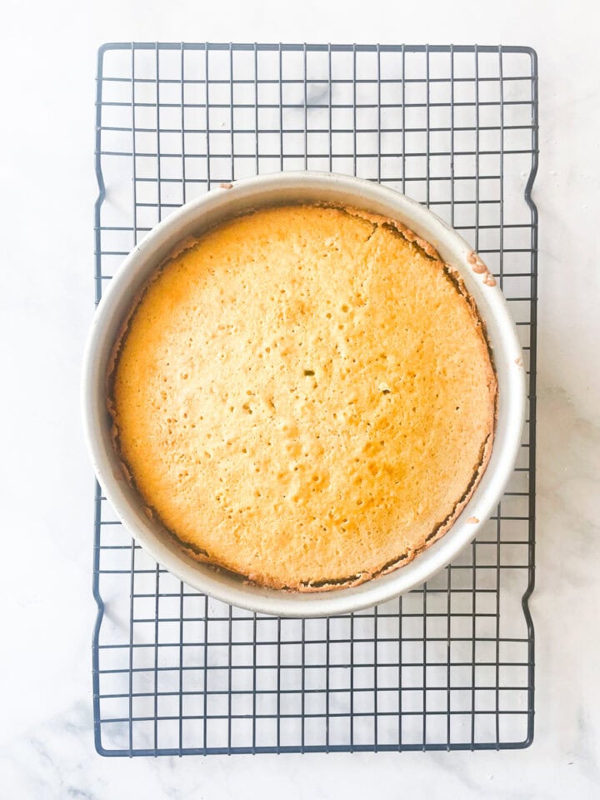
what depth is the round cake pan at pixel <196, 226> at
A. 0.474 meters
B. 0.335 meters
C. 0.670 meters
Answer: C. 0.670 meters
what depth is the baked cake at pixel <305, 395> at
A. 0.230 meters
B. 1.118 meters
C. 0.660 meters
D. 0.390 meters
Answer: C. 0.660 meters
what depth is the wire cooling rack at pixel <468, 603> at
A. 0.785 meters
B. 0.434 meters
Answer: A. 0.785 meters
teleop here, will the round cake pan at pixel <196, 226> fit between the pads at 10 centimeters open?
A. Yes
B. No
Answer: B. No
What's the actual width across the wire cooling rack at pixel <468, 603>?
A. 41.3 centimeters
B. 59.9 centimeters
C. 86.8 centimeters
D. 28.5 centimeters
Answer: D. 28.5 centimeters
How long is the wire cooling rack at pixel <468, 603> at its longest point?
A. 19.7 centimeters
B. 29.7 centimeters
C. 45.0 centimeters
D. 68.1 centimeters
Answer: C. 45.0 centimeters
